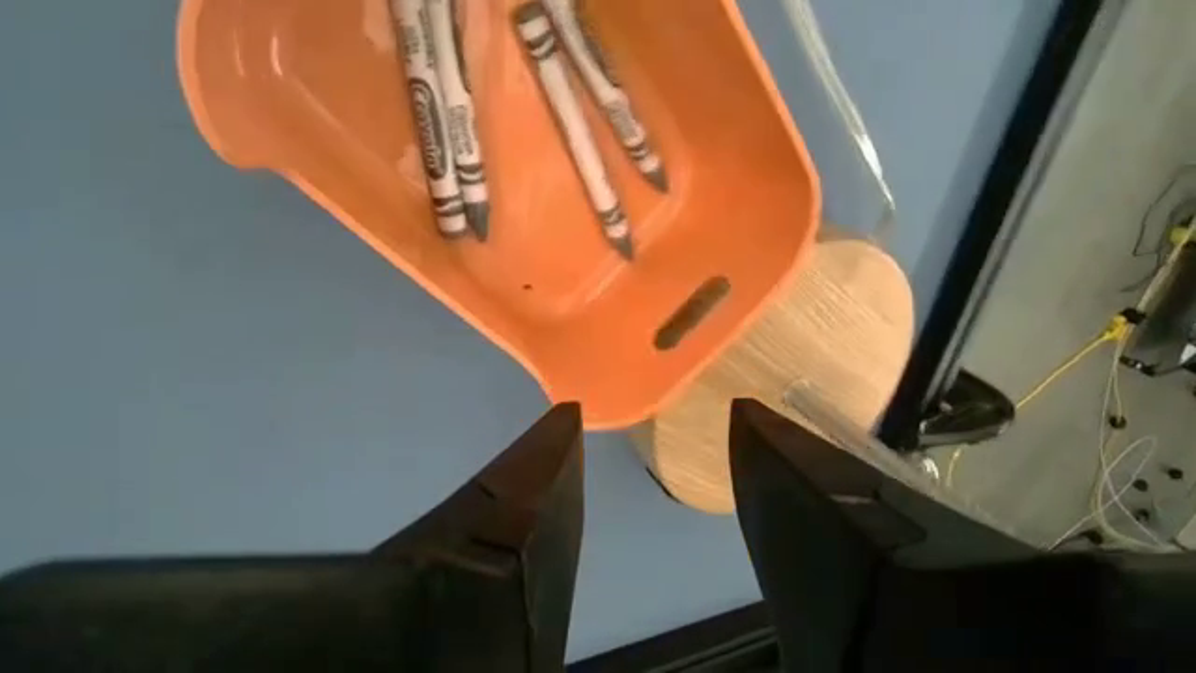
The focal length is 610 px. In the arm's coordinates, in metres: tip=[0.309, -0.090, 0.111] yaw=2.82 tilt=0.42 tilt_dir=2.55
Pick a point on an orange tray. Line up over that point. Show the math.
Orange tray: pixel (505, 169)
Where the gripper would land: (494, 246)
Offset right in the image ~ 0.005 m
Offset up in the image ~ 0.025 m
Image right, in the arm's axes = (cos(yaw), sin(yaw)) = (cos(2.82), sin(2.82)) = (-0.949, 0.316)
Image up, in the arm's axes = (-sin(yaw), cos(yaw)) = (-0.316, -0.949)
Move = offset right * image right + offset up * image up = 0.005 * (-0.949, 0.316) + 0.025 * (-0.316, -0.949) = (-0.013, -0.022) m
New position = tip + move = (0.309, -0.090) + (-0.013, -0.022) = (0.296, -0.112) m
Distance to move = sqrt((-0.013)**2 + (-0.022)**2) = 0.026 m
Lined up before the move (within 0.02 m)? 0.026 >= 0.02, so no
